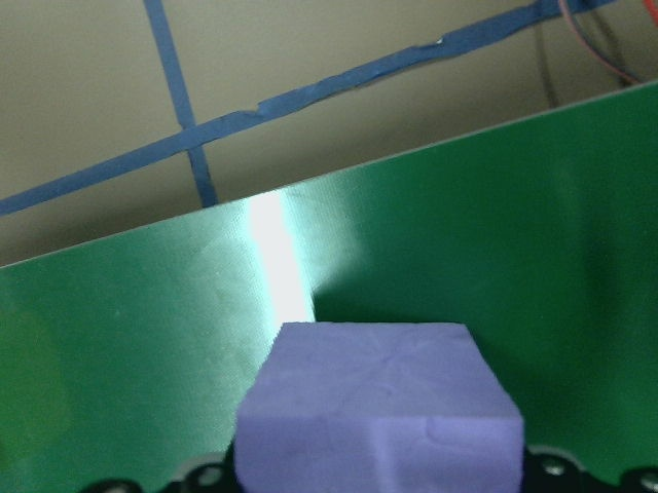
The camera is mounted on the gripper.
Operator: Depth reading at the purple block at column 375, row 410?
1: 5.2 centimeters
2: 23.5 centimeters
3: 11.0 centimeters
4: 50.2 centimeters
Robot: 3
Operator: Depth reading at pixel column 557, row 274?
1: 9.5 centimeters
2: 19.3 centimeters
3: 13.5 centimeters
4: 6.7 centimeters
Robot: 3
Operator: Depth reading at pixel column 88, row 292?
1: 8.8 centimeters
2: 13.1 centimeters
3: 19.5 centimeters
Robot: 3
